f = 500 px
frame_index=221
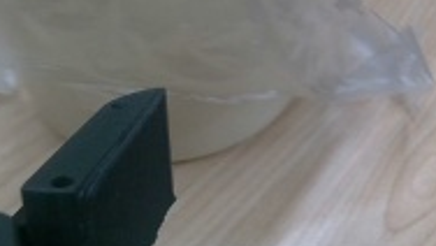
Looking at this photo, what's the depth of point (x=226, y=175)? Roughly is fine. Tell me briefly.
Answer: Point (x=226, y=175) appears at a camera distance of 21 cm.
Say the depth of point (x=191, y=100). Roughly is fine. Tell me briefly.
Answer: Point (x=191, y=100) lies at roughly 17 cm from the camera.
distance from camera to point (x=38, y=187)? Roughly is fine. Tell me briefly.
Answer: From the lens, point (x=38, y=187) is about 7 cm away.
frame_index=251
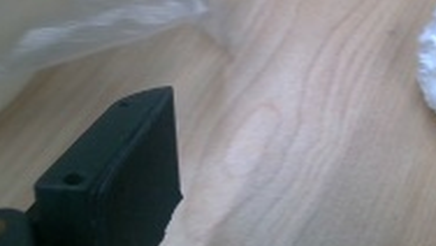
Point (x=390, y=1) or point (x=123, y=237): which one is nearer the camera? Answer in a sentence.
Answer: Between point (x=123, y=237) and point (x=390, y=1), the nearer to the camera turns out to be point (x=123, y=237).
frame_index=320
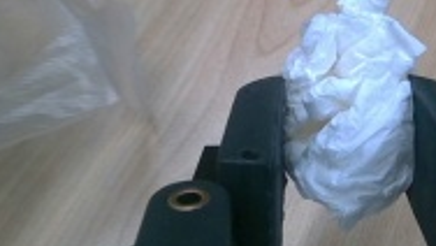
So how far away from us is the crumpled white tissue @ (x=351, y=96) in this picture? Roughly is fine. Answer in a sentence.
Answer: Seen from the camera, the crumpled white tissue @ (x=351, y=96) lies at a depth of 9 cm.
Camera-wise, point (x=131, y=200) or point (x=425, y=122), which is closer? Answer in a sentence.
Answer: Between point (x=131, y=200) and point (x=425, y=122), the one closer to the camera is point (x=425, y=122).
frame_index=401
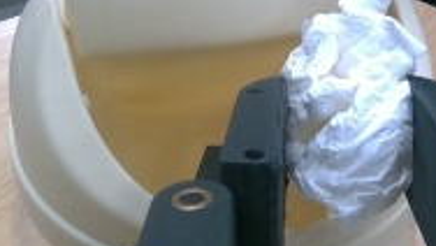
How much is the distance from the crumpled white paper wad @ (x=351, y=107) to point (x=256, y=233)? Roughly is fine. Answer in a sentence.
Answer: A straight line from the crumpled white paper wad @ (x=351, y=107) to point (x=256, y=233) would be 3 cm long.
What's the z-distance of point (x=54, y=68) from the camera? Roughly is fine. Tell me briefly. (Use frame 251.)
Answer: From the lens, point (x=54, y=68) is about 16 cm away.
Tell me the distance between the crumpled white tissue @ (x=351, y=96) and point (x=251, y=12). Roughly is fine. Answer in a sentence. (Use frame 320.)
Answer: In the real scene, the crumpled white tissue @ (x=351, y=96) and point (x=251, y=12) are separated by 11 cm, point to point.
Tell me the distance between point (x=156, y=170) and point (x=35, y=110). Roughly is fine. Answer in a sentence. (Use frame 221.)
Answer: Measured point to point, point (x=156, y=170) and point (x=35, y=110) are 14 cm apart.
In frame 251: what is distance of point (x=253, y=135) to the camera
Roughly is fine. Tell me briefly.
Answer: The z-distance from the camera to point (x=253, y=135) is 15 cm.
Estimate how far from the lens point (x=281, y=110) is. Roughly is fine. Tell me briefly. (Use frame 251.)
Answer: Point (x=281, y=110) sits 15 cm from the camera.
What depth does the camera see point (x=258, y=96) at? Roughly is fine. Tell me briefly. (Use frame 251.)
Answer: Point (x=258, y=96) is at a depth of 15 cm.
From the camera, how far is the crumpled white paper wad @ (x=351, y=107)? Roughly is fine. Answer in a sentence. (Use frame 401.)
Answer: The crumpled white paper wad @ (x=351, y=107) appears at a camera distance of 9 cm.
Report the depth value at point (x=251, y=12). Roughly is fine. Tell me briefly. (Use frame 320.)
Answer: The image puts point (x=251, y=12) at a depth of 20 cm.
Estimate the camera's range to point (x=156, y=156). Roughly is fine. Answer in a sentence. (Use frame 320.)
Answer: From the look of it, point (x=156, y=156) is 17 cm from the camera.
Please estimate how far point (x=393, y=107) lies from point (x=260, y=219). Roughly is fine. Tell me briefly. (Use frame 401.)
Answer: Point (x=393, y=107) and point (x=260, y=219) sit about 3 cm from each other.
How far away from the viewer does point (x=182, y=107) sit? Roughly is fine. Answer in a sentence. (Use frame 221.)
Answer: The estimated depth of point (x=182, y=107) from the camera is 18 cm.
